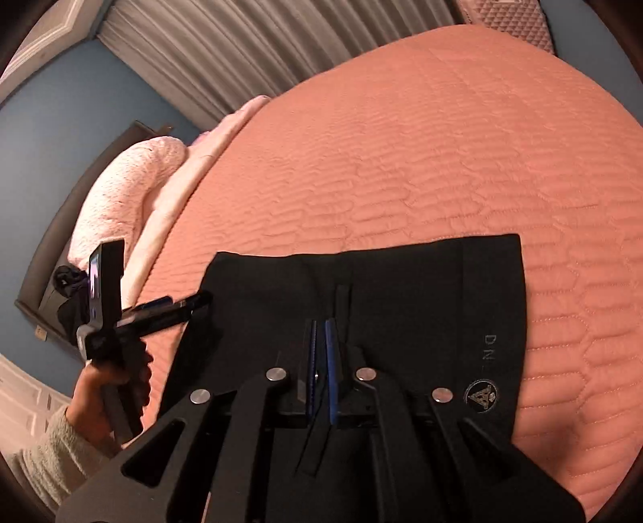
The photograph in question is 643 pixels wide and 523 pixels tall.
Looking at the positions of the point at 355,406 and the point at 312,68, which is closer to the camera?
the point at 355,406

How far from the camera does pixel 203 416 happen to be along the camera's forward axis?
56 mm

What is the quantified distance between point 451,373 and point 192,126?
2.418 metres

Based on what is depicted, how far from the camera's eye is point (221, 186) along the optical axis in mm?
607

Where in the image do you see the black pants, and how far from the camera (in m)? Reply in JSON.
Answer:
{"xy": [362, 290], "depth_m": 0.200}

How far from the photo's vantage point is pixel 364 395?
0.073 metres

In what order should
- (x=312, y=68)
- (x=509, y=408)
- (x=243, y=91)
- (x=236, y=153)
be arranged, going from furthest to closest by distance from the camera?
(x=243, y=91), (x=312, y=68), (x=236, y=153), (x=509, y=408)

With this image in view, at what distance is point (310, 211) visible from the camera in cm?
31.9

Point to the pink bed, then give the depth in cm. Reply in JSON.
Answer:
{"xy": [422, 153], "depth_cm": 26.7}

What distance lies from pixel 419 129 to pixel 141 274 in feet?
2.378

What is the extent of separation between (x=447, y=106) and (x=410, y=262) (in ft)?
0.956

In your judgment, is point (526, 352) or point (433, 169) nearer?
point (526, 352)

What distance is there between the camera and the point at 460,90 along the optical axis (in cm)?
30.1

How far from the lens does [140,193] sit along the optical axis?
0.808 m

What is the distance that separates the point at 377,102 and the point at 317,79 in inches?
25.48

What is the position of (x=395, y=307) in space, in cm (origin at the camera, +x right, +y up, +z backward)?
(5.5, -3.4, -17.8)

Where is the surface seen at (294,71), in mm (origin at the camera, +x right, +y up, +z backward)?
(-179, 1246, -1268)

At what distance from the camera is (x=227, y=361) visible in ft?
0.765

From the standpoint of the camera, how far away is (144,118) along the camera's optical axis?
138.8cm
